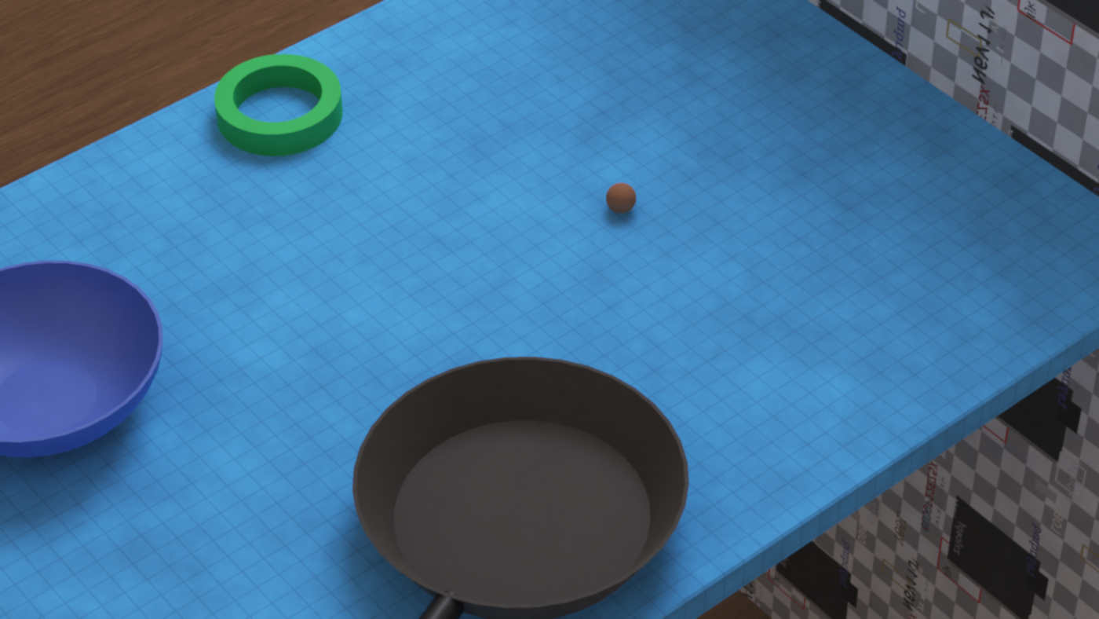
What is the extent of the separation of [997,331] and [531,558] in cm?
42.8

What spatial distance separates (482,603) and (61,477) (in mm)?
357

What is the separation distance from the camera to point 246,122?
2097mm

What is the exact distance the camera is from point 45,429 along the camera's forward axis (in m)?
1.875

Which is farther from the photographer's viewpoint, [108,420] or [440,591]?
[108,420]

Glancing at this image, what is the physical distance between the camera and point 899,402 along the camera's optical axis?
1887 millimetres

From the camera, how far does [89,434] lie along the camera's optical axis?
5.943ft

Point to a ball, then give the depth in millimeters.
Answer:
[621, 198], 2026 millimeters

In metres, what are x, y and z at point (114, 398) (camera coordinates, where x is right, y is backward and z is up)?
(-0.330, -1.893, -0.068)

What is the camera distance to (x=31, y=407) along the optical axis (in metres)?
1.892

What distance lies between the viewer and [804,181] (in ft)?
6.787

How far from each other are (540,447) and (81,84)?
1874 mm

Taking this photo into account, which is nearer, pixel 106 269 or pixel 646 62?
pixel 106 269

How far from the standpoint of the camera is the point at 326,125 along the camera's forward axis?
210.6cm

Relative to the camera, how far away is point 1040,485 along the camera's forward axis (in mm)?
2304

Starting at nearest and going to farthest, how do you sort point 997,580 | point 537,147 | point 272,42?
point 537,147 < point 997,580 < point 272,42

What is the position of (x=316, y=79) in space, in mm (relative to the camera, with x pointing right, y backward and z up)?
(-200, -2140, 197)

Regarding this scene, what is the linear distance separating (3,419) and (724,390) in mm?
546
